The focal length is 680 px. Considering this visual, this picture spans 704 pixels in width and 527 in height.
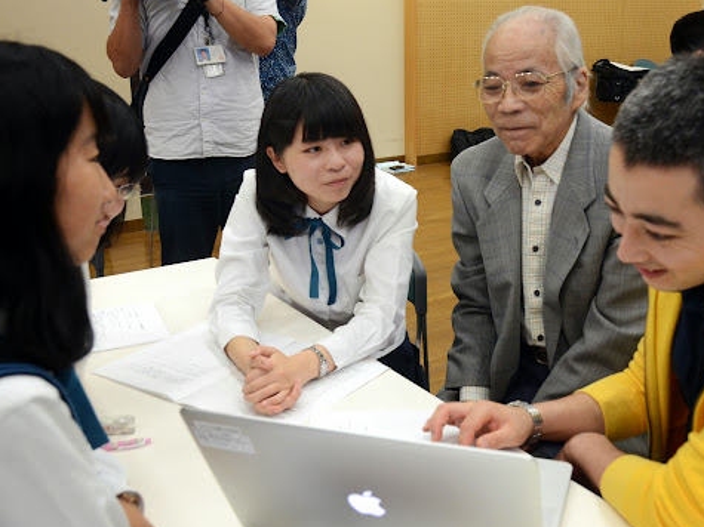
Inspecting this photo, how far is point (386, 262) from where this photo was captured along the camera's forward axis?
5.57 feet

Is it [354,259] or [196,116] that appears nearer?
[354,259]

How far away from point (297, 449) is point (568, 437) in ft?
2.01

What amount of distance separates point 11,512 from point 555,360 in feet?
4.30

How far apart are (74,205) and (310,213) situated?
3.37ft

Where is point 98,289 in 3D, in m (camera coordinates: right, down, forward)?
(-0.71, 0.07, 1.96)

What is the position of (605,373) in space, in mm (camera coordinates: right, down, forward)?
(587, 256, 1555)

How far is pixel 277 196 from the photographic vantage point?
173 centimetres

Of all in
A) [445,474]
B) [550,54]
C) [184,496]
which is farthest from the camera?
[550,54]

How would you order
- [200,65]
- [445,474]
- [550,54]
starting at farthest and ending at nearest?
[200,65], [550,54], [445,474]

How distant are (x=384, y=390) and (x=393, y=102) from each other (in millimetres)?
5409

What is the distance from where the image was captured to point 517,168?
173 cm

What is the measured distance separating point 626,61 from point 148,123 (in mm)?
6528

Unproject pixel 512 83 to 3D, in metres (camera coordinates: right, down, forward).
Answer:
(0.39, -0.43, 1.62)

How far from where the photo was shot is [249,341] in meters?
1.48

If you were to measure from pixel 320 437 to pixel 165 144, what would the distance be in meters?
1.74

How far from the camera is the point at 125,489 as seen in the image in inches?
39.4

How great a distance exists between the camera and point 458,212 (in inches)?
72.3

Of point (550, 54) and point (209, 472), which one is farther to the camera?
point (550, 54)

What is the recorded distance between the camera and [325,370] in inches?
55.4

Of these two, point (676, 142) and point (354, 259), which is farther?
point (354, 259)

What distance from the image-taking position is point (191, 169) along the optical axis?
7.77 ft

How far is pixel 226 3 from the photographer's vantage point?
2151mm
